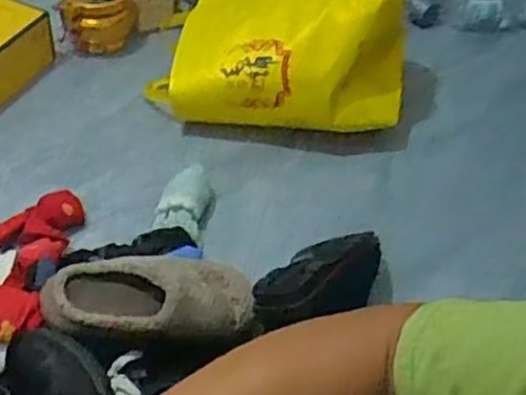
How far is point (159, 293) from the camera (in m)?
0.852
